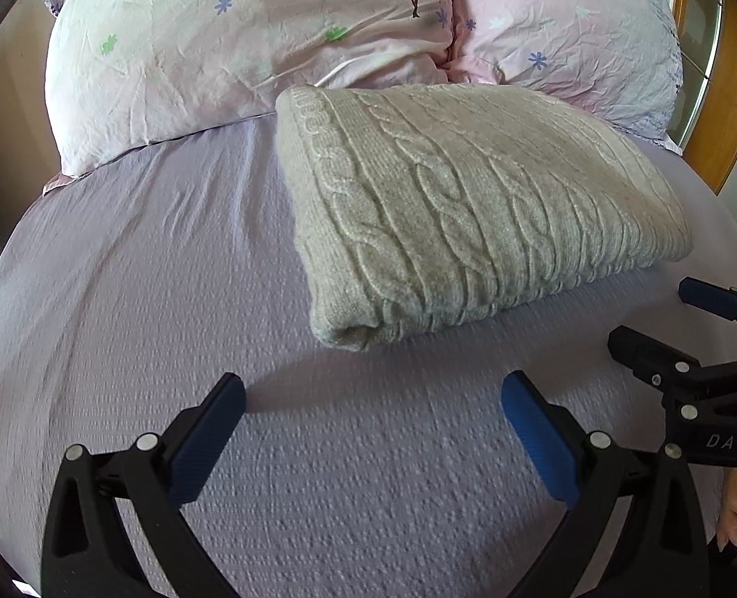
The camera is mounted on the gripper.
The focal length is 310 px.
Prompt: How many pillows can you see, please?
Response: Two pillows

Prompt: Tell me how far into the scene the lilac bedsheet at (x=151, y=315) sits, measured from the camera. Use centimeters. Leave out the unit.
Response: 12.9

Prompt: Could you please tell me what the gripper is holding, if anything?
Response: Nothing

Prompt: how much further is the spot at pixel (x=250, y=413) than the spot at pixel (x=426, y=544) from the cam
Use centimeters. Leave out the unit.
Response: 2.8

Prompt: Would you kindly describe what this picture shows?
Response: A folded beige cable-knit item lies on a bed with a greyish-lilac sheet, in front of pale floral pillows, with black and blue gripper fingers in the foreground.

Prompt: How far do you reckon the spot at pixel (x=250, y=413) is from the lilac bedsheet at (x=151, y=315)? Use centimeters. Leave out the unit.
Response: 7.9

